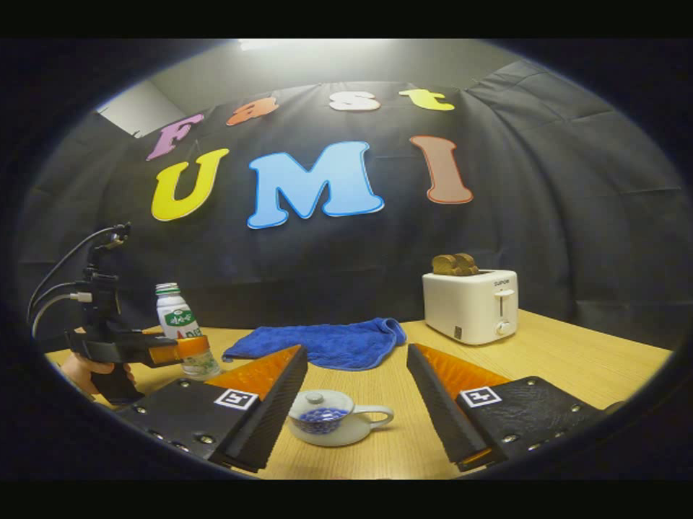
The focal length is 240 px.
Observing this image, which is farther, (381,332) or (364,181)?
(364,181)

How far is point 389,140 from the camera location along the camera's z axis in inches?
24.13

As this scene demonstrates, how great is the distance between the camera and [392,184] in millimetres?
587

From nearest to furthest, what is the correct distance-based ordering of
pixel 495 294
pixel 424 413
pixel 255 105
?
pixel 424 413 < pixel 495 294 < pixel 255 105

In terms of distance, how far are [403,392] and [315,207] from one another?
20.18 inches

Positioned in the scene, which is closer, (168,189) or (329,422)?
(329,422)

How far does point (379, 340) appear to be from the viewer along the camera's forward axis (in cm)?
45.2

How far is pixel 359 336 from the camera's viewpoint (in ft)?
1.567

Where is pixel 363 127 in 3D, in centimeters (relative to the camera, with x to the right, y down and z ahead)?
(5.6, -48.8, 63.0)

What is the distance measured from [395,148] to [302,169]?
11.18 inches

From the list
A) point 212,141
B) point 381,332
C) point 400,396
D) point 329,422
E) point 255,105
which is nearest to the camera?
point 329,422

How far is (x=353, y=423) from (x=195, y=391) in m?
0.145

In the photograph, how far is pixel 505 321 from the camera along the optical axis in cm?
32.9

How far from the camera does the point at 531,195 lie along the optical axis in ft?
1.555

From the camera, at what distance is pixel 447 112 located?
0.644 m

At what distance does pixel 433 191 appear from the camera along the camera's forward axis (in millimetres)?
588

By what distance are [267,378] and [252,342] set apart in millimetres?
444

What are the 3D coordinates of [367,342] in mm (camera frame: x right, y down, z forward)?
(43, 197, 448)

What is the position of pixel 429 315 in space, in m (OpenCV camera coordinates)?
(0.206, 0.157, 0.530)

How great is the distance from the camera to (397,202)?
1.916ft

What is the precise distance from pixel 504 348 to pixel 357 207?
495mm

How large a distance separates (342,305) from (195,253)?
0.481 meters

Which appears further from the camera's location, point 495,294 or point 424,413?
point 495,294
